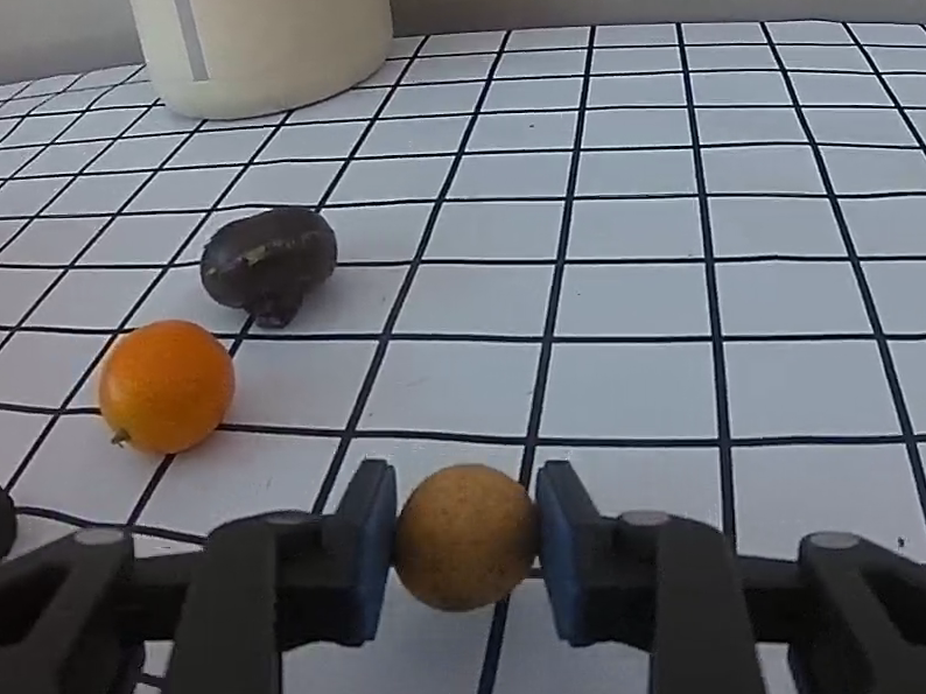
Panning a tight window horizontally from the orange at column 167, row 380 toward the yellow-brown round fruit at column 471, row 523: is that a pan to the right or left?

right

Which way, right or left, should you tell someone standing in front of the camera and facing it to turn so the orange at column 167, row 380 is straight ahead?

right

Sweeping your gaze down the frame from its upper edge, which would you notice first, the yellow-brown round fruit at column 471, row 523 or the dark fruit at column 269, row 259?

the dark fruit

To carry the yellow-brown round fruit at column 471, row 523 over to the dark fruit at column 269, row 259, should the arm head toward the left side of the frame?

yes

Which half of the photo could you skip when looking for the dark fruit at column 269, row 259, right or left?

right

